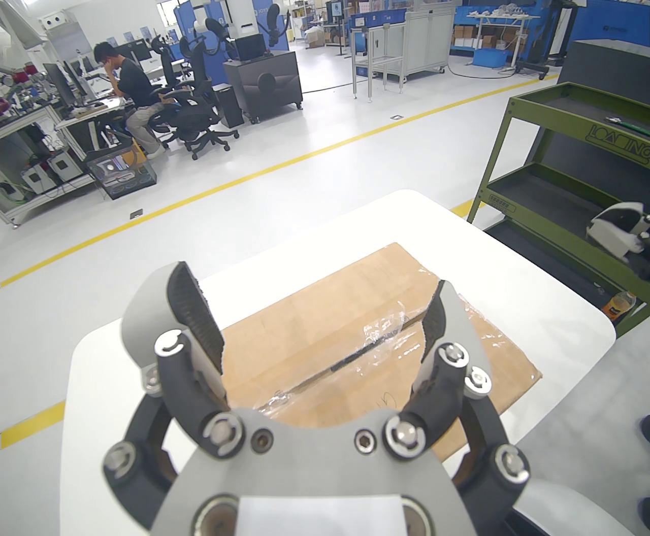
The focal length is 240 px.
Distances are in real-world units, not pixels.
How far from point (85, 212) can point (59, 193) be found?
54.0 centimetres

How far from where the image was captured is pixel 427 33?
3.281 m

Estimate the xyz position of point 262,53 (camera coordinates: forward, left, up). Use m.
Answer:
(2.912, 0.671, 2.735)

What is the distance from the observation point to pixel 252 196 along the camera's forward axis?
6.715 ft

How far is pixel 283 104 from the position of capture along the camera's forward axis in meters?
3.192

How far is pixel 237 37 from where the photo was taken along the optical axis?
2.761m

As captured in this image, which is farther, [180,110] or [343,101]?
[343,101]

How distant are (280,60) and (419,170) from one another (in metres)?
2.361

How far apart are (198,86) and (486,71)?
4.460m

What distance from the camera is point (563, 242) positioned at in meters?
0.758

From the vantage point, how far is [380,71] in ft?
12.149

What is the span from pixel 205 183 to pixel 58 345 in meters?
1.672

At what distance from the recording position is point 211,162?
2601 millimetres

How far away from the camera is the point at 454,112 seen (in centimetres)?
268.9

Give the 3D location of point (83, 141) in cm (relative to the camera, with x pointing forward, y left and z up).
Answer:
(223.5, 231.8, 128.2)

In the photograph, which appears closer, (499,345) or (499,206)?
(499,345)

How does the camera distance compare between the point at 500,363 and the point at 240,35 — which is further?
the point at 240,35
